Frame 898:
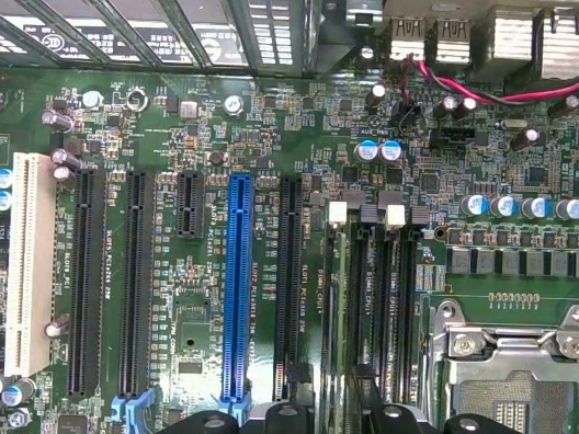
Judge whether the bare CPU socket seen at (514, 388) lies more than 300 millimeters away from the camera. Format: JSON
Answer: {"result": false}
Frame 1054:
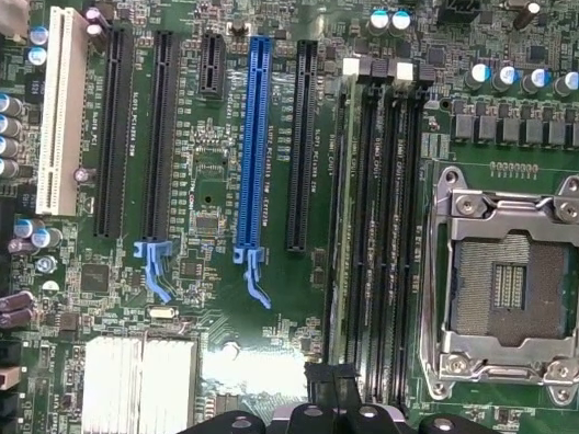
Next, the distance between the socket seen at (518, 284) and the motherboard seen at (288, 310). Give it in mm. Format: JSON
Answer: {"result_mm": 102}
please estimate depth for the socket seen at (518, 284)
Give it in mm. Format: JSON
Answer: {"result_mm": 185}
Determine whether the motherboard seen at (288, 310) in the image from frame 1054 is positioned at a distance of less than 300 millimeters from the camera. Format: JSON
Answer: {"result": true}
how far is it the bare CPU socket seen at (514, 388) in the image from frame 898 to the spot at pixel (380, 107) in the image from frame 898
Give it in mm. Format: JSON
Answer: {"result_mm": 131}
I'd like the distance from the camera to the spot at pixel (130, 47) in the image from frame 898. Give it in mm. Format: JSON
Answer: {"result_mm": 161}
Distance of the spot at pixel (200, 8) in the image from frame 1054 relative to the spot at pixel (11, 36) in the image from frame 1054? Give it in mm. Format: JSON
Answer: {"result_mm": 82}
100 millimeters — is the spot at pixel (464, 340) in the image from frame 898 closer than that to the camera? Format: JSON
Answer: {"result": false}
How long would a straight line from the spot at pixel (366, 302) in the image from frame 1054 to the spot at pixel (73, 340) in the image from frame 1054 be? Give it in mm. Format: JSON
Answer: {"result_mm": 130}
